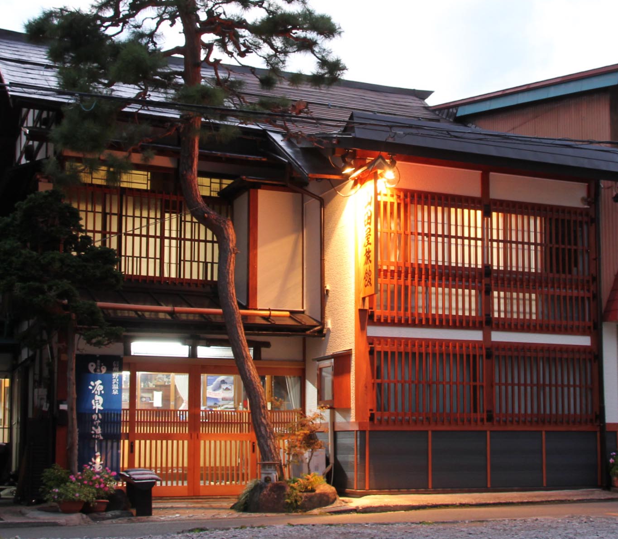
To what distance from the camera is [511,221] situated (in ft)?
58.8

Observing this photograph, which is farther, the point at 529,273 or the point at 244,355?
the point at 529,273

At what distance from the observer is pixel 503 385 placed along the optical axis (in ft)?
56.6

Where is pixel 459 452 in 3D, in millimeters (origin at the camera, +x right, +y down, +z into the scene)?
(2894, 3517, 16746)

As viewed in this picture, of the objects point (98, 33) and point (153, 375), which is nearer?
point (98, 33)

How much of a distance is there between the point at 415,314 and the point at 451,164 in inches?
124

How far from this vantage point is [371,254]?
633 inches

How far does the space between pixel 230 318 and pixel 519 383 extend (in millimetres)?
6263

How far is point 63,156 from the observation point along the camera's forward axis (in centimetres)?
1630

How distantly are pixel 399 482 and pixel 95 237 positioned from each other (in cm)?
755

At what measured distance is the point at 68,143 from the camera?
524 inches

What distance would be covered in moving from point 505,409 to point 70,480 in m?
8.36

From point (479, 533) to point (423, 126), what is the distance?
768cm

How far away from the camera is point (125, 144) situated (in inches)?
578

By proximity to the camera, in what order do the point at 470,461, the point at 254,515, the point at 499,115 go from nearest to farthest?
the point at 254,515
the point at 470,461
the point at 499,115

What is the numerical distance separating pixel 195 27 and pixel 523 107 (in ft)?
30.5

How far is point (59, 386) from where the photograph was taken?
1552 centimetres

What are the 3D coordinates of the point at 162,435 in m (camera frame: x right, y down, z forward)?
(-2.79, 3.18, 16.61)

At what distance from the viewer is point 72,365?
14621mm

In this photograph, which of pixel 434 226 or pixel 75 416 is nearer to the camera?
pixel 75 416

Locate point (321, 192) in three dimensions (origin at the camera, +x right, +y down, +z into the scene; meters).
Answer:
(0.26, -1.62, 18.33)

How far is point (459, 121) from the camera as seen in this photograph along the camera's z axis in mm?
23110

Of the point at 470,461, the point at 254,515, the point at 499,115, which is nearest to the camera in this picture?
the point at 254,515
